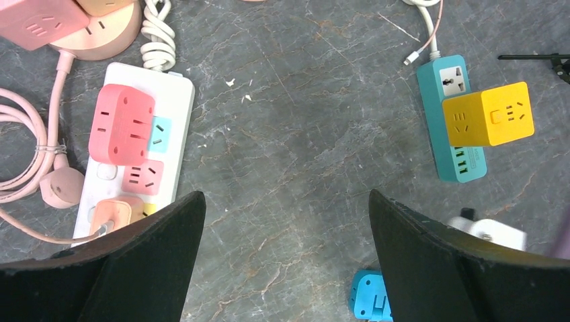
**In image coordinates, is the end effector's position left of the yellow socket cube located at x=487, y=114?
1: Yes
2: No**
1: Yes

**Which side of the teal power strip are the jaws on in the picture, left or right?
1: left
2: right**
1: left

